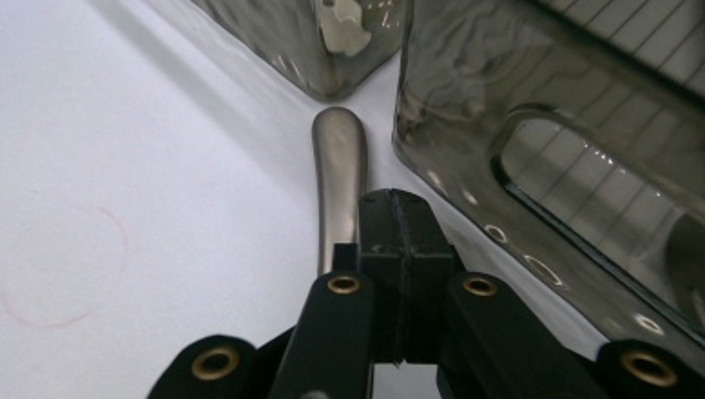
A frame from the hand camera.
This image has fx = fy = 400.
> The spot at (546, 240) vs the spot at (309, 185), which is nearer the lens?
The spot at (546, 240).
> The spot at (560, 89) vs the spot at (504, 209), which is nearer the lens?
The spot at (560, 89).
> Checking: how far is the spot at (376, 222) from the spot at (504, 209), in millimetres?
40mm.
